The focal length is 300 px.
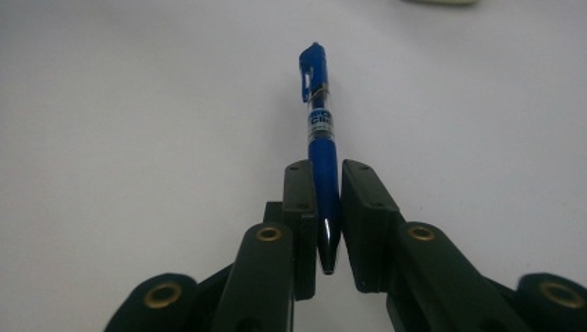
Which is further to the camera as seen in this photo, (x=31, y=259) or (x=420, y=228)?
(x=31, y=259)

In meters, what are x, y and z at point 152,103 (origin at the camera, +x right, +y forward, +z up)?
(-0.094, 0.200, 0.042)

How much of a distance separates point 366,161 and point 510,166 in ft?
0.283

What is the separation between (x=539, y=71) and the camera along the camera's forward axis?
224 millimetres

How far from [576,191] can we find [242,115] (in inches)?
7.92

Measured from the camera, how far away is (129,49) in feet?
0.750

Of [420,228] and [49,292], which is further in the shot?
[49,292]

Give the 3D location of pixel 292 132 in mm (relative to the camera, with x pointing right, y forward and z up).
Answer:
(0, 190, 21)

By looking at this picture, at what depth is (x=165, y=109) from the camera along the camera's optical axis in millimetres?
197

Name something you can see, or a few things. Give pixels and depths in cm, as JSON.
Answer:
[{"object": "blue pen", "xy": [320, 130], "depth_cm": 11.2}]

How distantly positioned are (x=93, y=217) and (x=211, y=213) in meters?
0.062

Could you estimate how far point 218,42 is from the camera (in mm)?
236

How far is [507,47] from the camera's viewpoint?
0.239 meters

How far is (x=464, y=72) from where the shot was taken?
22.3cm

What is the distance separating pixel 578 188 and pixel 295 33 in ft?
0.701

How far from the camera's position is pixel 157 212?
160 mm

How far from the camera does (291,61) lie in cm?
22.6

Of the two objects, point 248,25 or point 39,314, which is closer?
point 39,314
